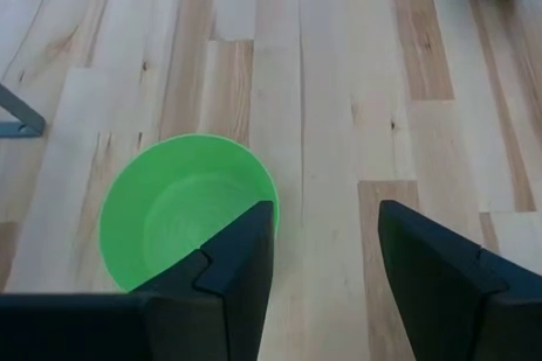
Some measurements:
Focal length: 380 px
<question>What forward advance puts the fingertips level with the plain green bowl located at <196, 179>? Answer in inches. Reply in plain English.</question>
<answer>Looking down the gripper's axis, the fingertips are behind the plain green bowl located at <196, 179> by 7.1 inches.</answer>
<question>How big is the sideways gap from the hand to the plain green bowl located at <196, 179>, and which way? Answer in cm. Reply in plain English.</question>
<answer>Compared with the fingertips, the plain green bowl located at <196, 179> sits off to the side by 8.8 centimeters to the left.</answer>
